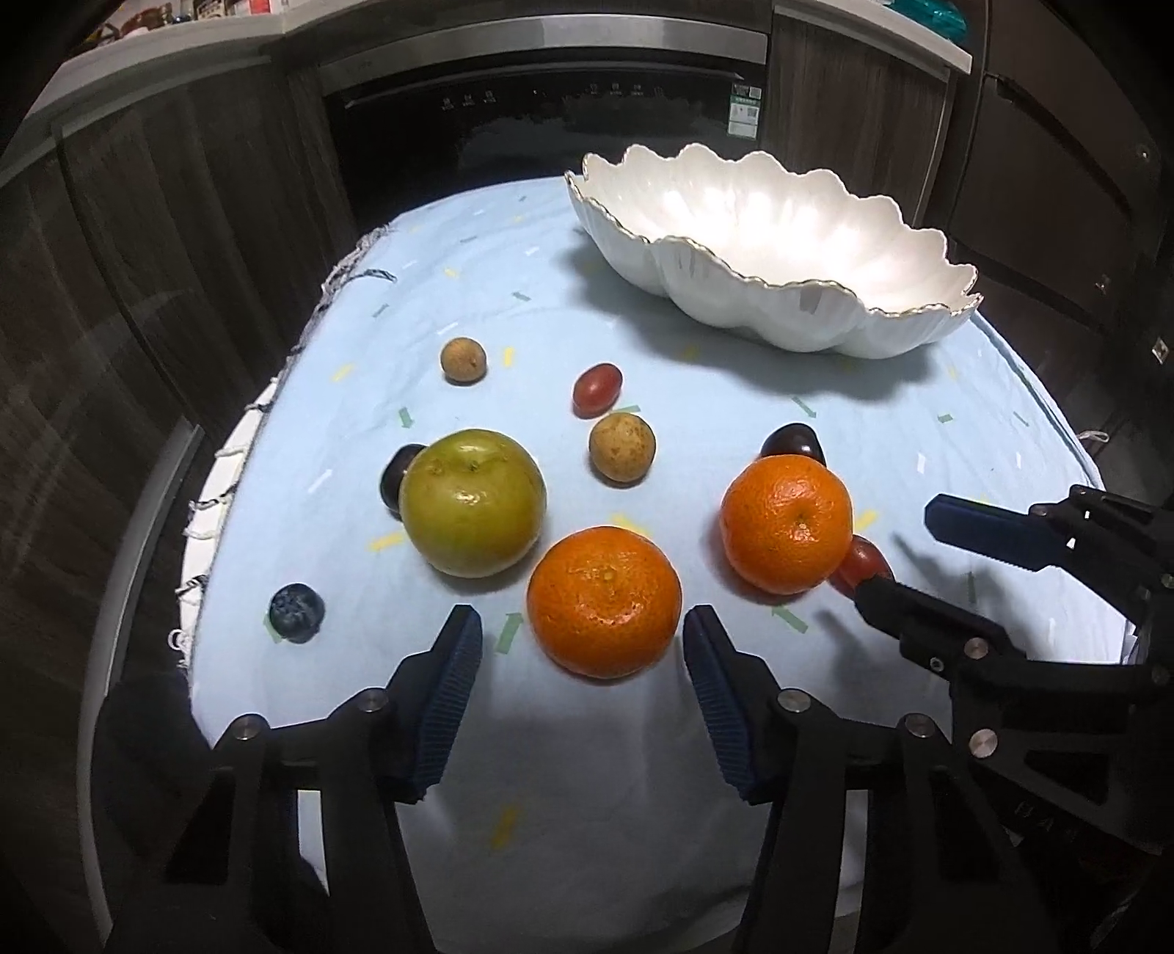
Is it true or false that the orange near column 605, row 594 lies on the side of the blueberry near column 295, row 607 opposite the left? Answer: True.
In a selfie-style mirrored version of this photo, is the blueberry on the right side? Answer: Yes.
